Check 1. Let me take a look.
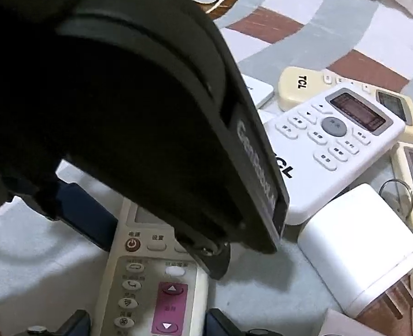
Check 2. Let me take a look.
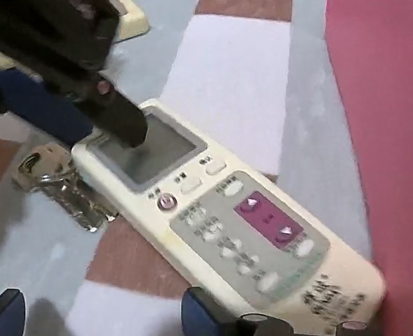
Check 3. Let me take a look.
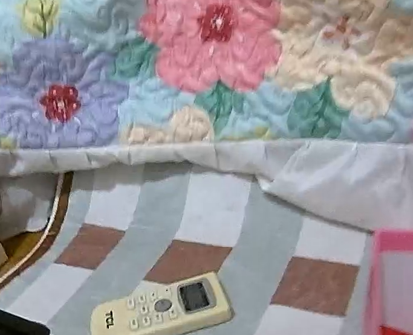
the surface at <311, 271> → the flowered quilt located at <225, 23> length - 25.8 cm.
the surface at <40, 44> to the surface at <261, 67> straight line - 23.4 cm.
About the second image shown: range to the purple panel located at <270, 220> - 17.8 cm.
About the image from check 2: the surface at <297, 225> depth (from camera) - 17.5 cm.
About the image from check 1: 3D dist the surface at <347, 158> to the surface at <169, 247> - 10.0 cm.
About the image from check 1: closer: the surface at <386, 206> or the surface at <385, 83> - The surface at <386, 206>.
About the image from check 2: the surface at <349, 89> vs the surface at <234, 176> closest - The surface at <234, 176>.
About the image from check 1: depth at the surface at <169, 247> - 14.9 cm.
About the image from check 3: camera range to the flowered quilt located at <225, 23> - 44.7 cm.
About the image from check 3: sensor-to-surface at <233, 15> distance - 44.3 cm.
